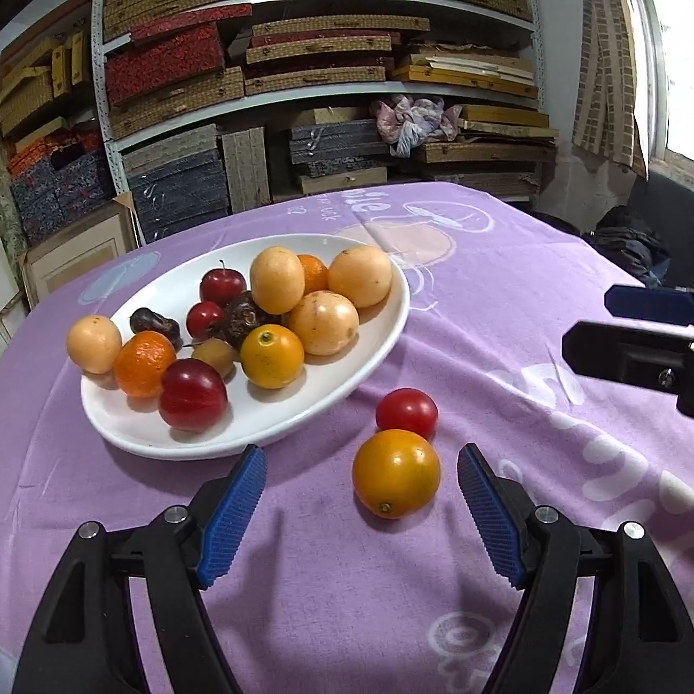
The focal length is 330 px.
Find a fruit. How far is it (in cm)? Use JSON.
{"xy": [395, 466], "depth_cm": 12.4}
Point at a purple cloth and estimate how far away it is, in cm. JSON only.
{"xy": [333, 598], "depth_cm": 11.4}
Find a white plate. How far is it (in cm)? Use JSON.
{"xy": [259, 415], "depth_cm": 18.0}
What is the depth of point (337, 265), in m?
0.215
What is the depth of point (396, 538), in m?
0.133
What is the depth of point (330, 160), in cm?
109.7
